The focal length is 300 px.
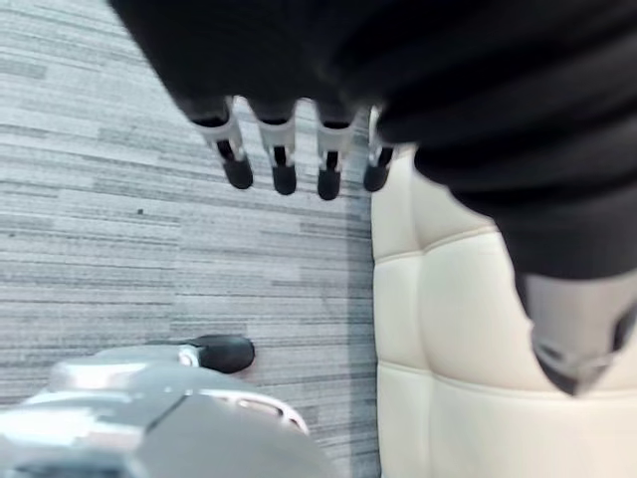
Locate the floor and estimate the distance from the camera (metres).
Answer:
(119, 228), 0.527 metres

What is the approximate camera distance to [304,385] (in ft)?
1.879

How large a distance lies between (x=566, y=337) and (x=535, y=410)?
0.284 metres

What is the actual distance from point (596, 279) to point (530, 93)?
67mm

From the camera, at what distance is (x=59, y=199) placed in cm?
50.3

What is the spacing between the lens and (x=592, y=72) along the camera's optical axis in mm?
53

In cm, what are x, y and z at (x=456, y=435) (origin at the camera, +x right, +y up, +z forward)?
(16.3, -23.3, 37.3)

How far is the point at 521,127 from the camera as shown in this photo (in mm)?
61

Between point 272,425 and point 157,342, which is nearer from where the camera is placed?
point 272,425

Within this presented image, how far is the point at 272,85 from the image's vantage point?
7.9 cm

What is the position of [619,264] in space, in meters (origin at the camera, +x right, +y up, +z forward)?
(0.083, -0.004, 0.084)

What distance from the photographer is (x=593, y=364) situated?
0.372 feet

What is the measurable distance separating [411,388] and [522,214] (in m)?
0.447

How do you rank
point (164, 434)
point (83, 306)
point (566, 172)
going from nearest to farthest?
1. point (566, 172)
2. point (164, 434)
3. point (83, 306)

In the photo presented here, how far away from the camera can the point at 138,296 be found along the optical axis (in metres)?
0.508

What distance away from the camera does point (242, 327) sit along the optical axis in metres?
0.556

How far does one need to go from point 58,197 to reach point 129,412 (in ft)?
1.775

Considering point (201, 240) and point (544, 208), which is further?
point (201, 240)
